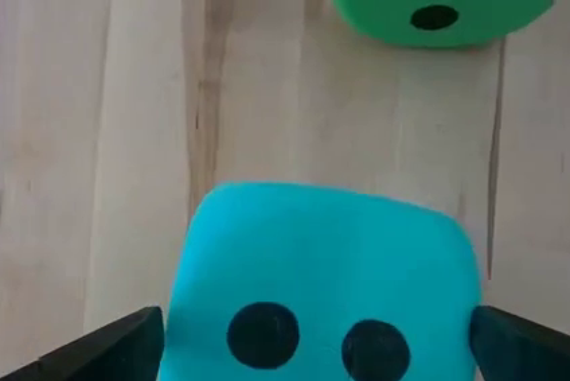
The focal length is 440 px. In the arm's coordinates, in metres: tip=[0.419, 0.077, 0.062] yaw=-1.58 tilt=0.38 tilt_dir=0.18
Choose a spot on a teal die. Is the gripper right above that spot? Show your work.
Teal die: at (317, 337)
Where the gripper would land: (321, 322)
Offset right in the image ≈ -0.001 m
Offset up in the image ≈ -0.004 m
Image right, in the arm's axes = (cos(yaw), sin(yaw)) = (cos(-1.58), sin(-1.58)) = (-0.009, -1.000)
Image up, in the arm's axes = (-sin(yaw), cos(yaw)) = (1.000, -0.009)
Move = offset right * image right + offset up * image up = -0.001 * (-0.009, -1.000) + (-0.004) * (1.000, -0.009) = (-0.004, 0.001) m
Target = tip + move = (0.419, 0.077) + (-0.004, 0.001) = (0.415, 0.078) m
Length of the move = sqrt((-0.004)^2 + 0.001^2) = 0.004 m
Lined up (within 0.02 m)? 0.004 < 0.02, so yes
